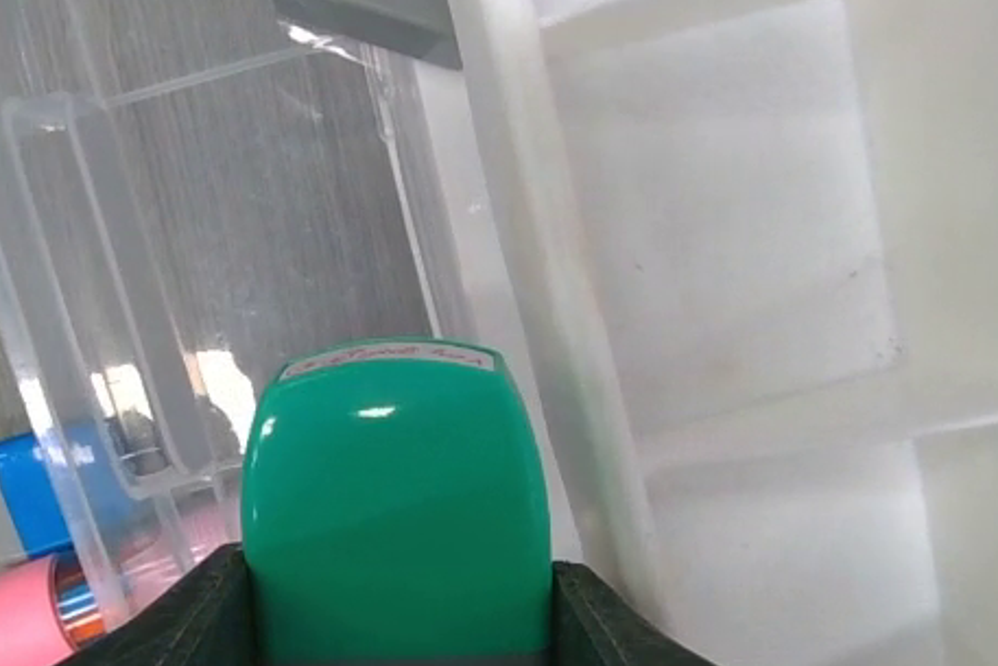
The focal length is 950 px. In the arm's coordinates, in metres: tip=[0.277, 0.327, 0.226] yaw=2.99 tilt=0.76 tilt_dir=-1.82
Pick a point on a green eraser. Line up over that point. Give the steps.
Green eraser: pixel (394, 474)
Spot straight below the gripper: (402, 572)
Error right in the image ≈ -0.003 m
Error up in the image ≈ 0.018 m
Image right, in the arm's axes = (cos(yaw), sin(yaw)) = (cos(2.99), sin(2.99)) = (-0.989, 0.151)
Image up, in the arm's axes = (-sin(yaw), cos(yaw)) = (-0.151, -0.989)
Move = error right · image right + error up · image up = -0.003 · (-0.989, 0.151) + 0.018 · (-0.151, -0.989) = (0.000, -0.018) m
Goal = tip + move = (0.277, 0.327) + (0.000, -0.018) = (0.277, 0.309) m
Length of the move = √(0.000² + (-0.018)²) = 0.018 m
Lined up to begin with (within 0.02 m)? 0.018 < 0.02, so yes
